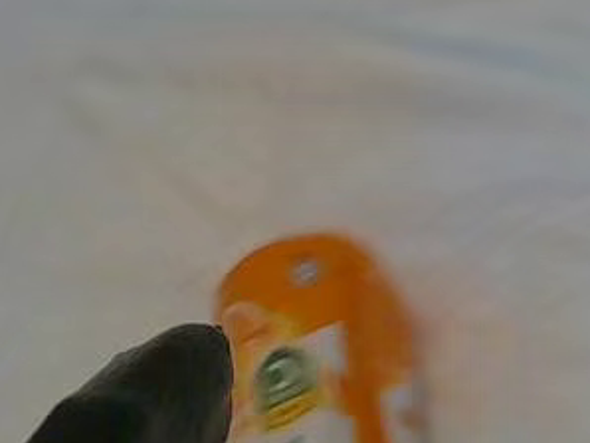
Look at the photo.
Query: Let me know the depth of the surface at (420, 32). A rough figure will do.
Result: 0.32 meters
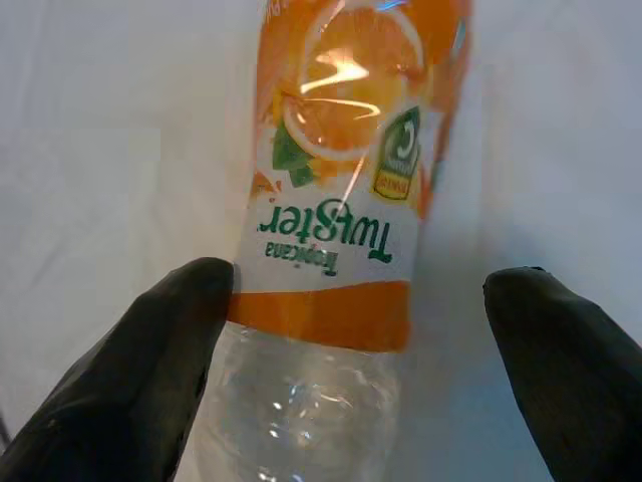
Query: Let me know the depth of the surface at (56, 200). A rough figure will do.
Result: 0.20 meters
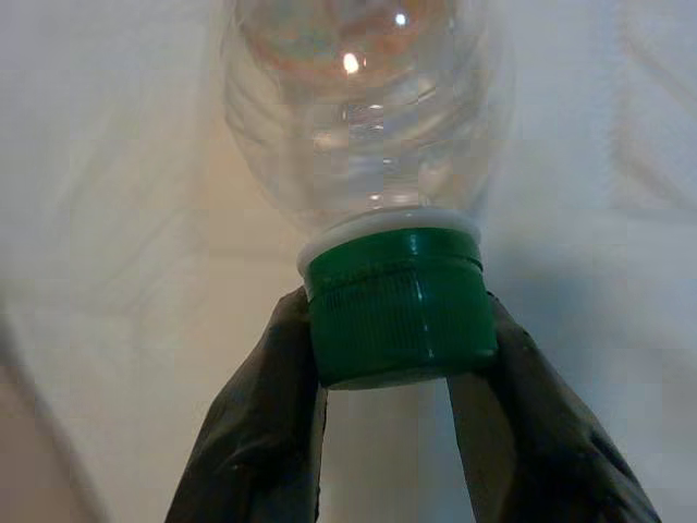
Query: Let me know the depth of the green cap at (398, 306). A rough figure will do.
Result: 0.07 meters
